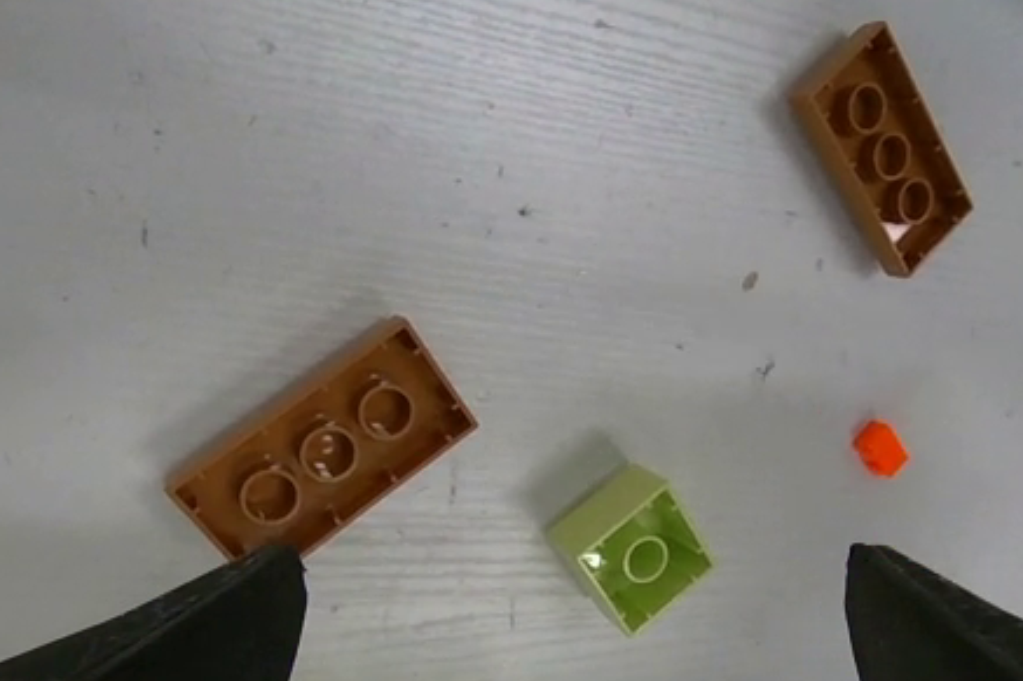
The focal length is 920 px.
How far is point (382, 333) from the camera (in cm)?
20.6
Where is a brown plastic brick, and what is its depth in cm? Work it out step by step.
Location: (375, 415)
Edge pixels: (208, 537), (439, 369)
Span in pixels = sqrt((439 - 208)**2 + (537 - 369)**2) = 286 px
True span ~ 6.5 cm
Distance = focal length * true span / span in pixels = 920 * 6.5 / 286 = 20.9 cm
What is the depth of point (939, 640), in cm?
10.9
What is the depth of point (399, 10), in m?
0.200
